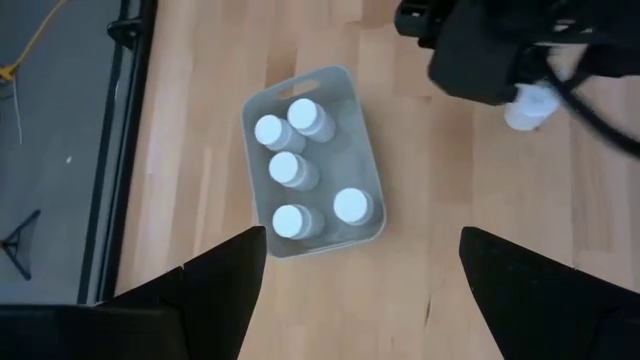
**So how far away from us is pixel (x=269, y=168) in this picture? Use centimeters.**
approximately 36.9 centimeters

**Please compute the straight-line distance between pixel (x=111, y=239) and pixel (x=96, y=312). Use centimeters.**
approximately 57.3 centimeters

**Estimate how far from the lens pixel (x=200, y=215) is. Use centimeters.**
approximately 48.3 centimeters

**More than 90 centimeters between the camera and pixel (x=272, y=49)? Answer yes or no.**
no

